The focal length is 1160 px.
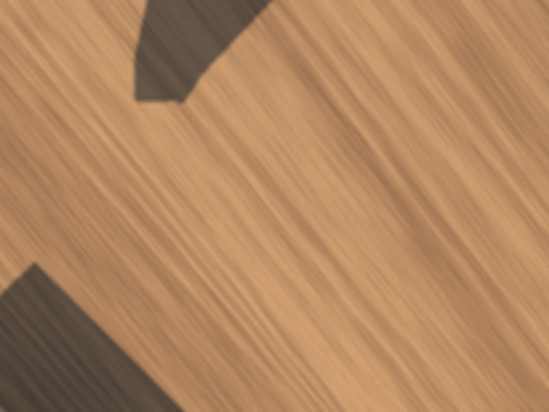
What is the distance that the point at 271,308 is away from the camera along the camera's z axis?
0.599ft

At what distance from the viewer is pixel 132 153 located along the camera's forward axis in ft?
0.59

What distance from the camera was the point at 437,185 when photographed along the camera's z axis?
0.593ft

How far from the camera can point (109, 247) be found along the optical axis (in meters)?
0.18
